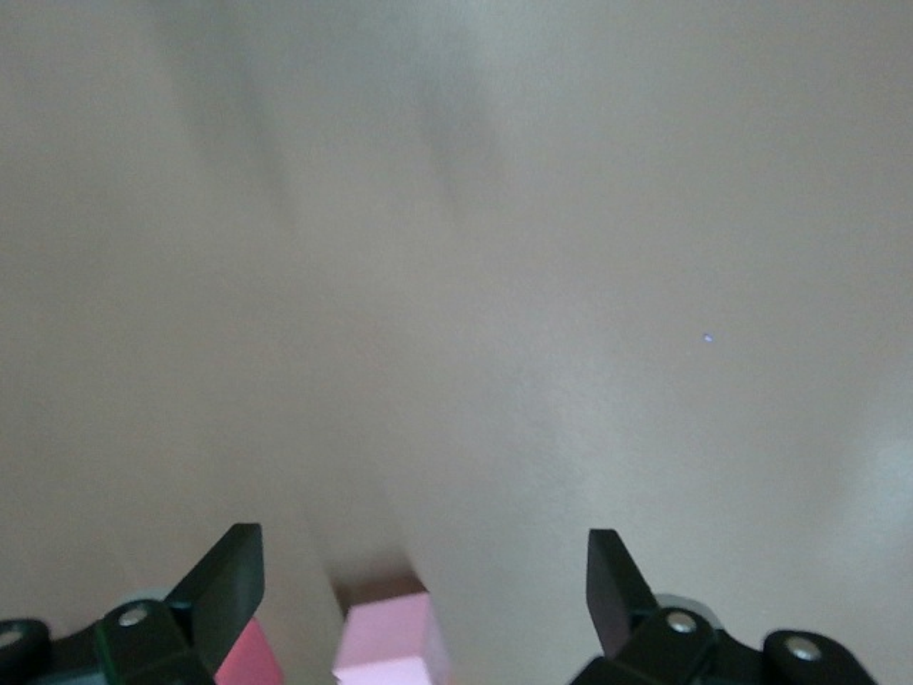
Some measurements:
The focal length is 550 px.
Would you say the pink block at column 384, row 638 is less than 60 centimetres from the gripper's fingertips? True or false? true
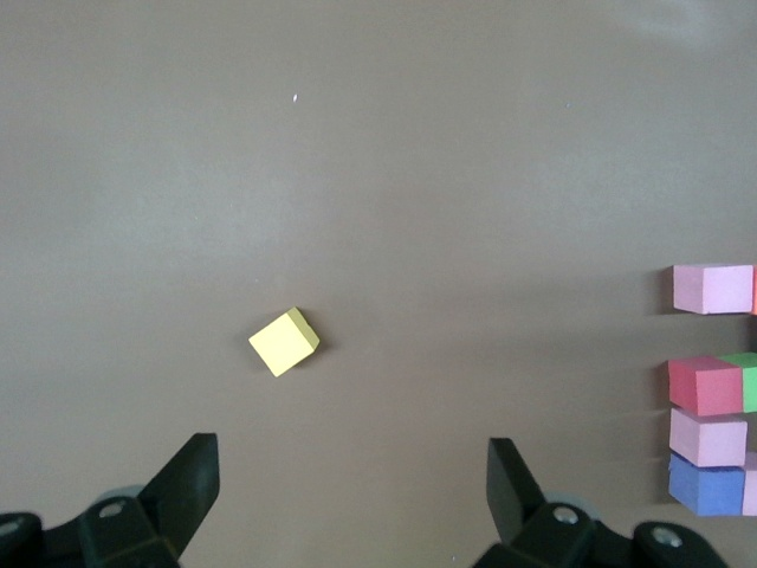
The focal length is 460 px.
Would you say the loose yellow block is less than 33 centimetres from the gripper's fingertips? True or false? false
